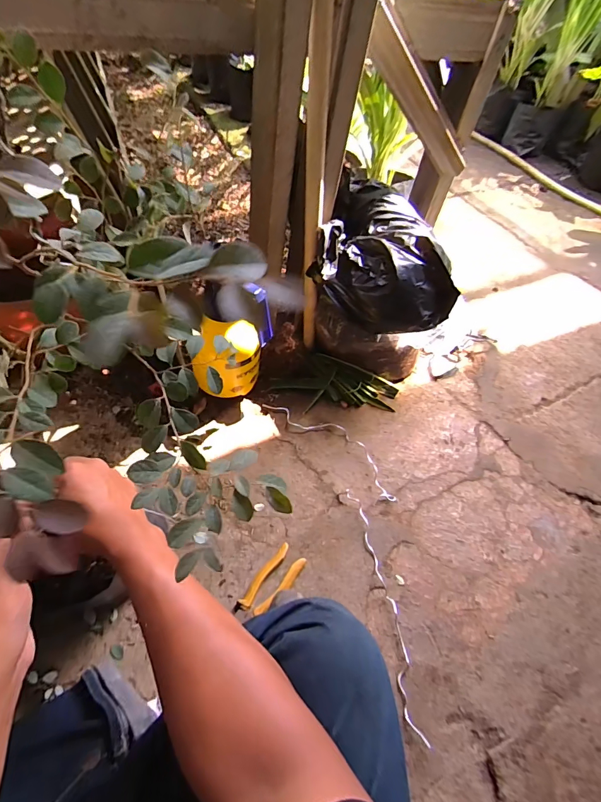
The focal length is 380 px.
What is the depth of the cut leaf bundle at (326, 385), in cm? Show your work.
Opposite edges: (270, 389), (397, 393)
Real span ≈ 27.4 cm
Apparent span = sqrt((397 - 270)^2 + (393 - 389)^2) = 127 px
Depth = focal length * real span / apparent span = 380 * 27.4 / 127 = 82.0 cm
